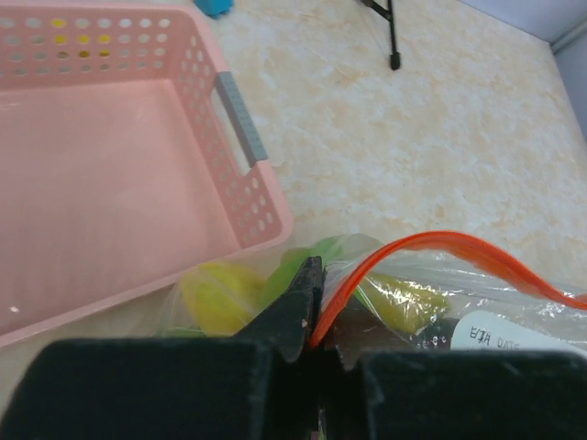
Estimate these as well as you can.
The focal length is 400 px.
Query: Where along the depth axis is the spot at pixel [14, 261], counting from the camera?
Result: Roughly 0.287 metres.
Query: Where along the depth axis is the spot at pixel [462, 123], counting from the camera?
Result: Roughly 0.568 metres.
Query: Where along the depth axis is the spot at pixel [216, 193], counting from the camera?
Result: Roughly 0.364 metres.
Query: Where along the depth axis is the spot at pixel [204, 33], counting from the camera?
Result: Roughly 0.320 metres.
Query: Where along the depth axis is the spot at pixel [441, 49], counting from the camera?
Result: Roughly 0.612 metres.
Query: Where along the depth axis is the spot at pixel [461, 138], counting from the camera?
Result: Roughly 0.553 metres.
